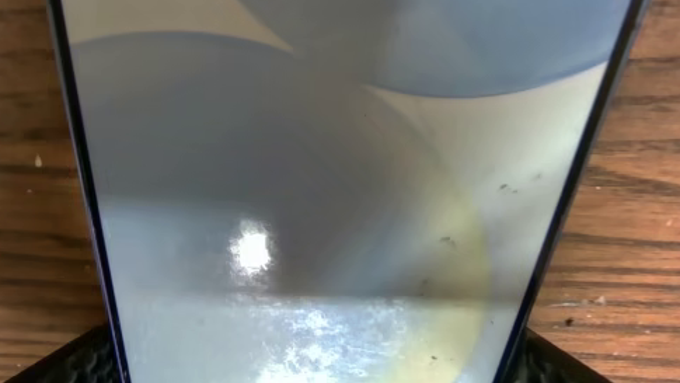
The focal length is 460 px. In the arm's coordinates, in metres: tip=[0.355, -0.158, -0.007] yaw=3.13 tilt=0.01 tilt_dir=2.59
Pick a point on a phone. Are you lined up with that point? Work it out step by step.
Phone: pixel (338, 90)
Spot straight below the gripper: (289, 352)
Offset right in the picture ≈ 0.006 m
Offset up in the picture ≈ 0.057 m
Picture right, in the arm's axes = (cos(yaw), sin(yaw)) = (cos(3.13), sin(3.13)) = (-1.000, 0.012)
Picture up, in the arm's axes = (-sin(yaw), cos(yaw)) = (-0.012, -1.000)
Move = offset right · picture right + offset up · picture up = 0.006 · (-1.000, 0.012) + 0.057 · (-0.012, -1.000) = (-0.007, -0.057) m
Target = tip + move = (0.355, -0.158) + (-0.007, -0.057) = (0.348, -0.215) m
Distance to move = √((-0.007)² + (-0.057)²) = 0.057 m
Lined up (within 0.02 m)? 0.057 ≥ 0.02, so no
